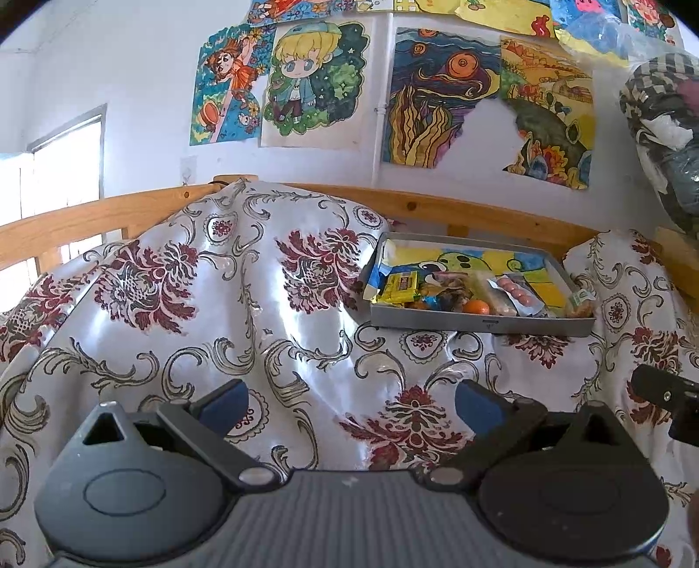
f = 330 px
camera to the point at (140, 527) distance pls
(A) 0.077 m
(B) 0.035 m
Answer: (B)
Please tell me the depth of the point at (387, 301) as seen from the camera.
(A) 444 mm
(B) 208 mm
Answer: (A)
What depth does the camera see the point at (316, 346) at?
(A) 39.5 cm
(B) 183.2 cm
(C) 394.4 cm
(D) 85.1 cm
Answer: (A)
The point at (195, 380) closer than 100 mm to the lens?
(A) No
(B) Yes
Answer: (A)
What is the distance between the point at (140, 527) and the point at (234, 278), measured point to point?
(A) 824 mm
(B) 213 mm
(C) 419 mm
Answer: (C)
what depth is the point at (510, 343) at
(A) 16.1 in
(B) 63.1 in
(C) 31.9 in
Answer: (A)
